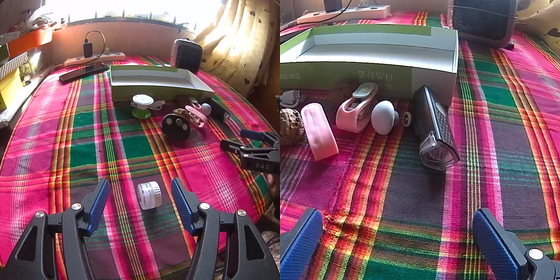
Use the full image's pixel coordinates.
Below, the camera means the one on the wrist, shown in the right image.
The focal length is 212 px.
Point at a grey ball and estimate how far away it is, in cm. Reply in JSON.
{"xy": [383, 118], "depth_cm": 15.3}
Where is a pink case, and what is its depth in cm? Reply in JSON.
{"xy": [320, 131], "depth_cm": 14.0}
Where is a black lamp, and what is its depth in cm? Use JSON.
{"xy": [433, 128], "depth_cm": 13.1}
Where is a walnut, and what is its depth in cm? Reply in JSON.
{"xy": [289, 126], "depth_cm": 14.6}
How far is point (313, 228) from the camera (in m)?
0.10
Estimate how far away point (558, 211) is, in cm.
11.5
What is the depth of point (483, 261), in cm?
10.0
